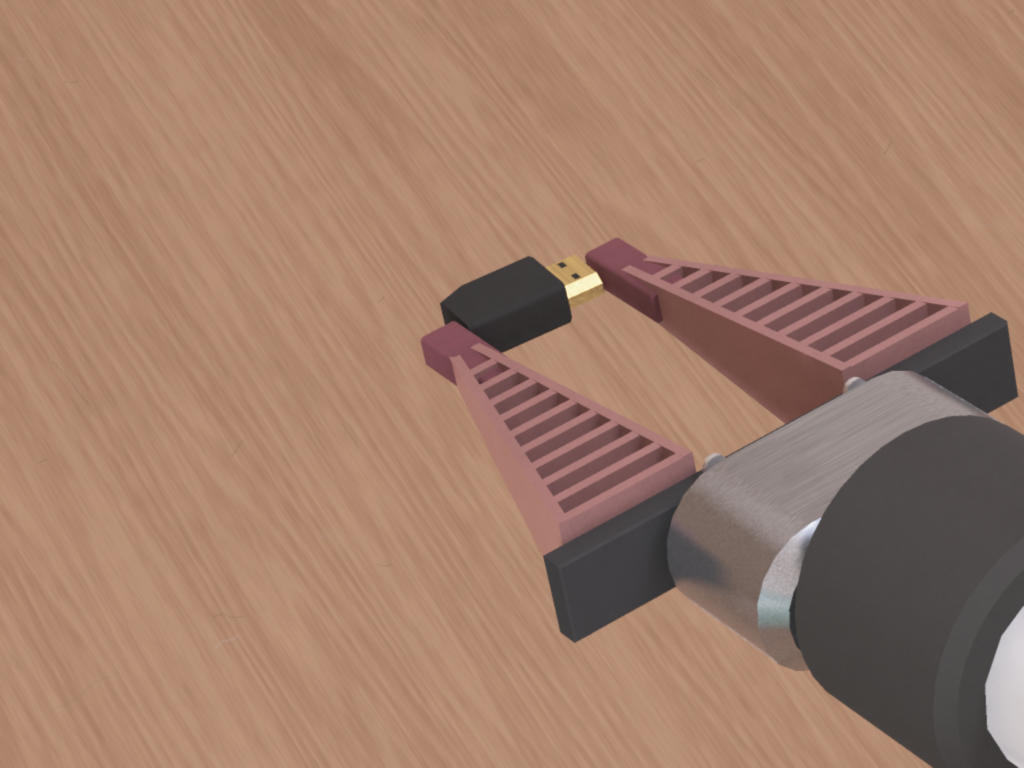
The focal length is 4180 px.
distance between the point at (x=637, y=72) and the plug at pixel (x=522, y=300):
52 cm.
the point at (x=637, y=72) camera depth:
139 cm.
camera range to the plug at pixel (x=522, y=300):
88 cm.
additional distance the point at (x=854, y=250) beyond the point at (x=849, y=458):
55 cm.
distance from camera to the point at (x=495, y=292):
88 cm.
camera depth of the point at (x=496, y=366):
86 cm.
